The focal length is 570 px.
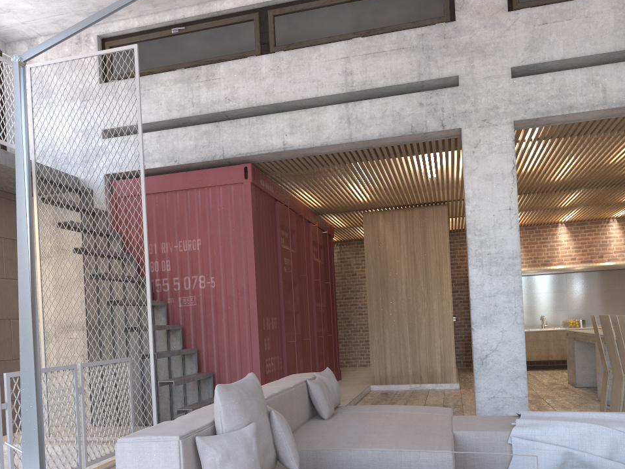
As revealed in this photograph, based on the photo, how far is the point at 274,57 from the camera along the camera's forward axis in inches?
275

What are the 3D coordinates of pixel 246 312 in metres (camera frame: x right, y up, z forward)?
(-0.79, -0.93, 6.78)

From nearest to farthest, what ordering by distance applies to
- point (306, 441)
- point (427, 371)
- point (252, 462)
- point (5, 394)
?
point (252, 462)
point (306, 441)
point (5, 394)
point (427, 371)

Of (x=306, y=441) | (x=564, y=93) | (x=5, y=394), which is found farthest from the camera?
(x=564, y=93)

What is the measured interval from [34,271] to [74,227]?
3.76 m

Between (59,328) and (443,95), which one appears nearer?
(443,95)

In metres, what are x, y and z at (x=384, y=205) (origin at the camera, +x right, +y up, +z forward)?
(1.25, 0.50, 10.21)

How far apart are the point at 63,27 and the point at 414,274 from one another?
6392mm

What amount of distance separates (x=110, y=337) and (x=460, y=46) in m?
5.25

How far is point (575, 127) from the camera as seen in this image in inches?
265

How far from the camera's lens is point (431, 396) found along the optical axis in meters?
8.84

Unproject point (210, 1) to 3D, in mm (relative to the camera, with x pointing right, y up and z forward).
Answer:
(-1205, 2715, 7276)

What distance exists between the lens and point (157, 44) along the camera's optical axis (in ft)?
24.6

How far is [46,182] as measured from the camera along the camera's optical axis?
6.77m

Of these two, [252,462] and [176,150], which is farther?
[176,150]

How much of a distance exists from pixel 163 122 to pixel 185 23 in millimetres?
1218

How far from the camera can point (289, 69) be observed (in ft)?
22.7

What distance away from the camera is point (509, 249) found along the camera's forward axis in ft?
19.9

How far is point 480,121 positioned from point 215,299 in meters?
3.58

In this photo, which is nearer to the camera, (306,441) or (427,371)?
(306,441)

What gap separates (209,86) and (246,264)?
2.15 meters

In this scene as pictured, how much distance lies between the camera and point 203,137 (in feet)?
23.2

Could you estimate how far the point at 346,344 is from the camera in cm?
1418
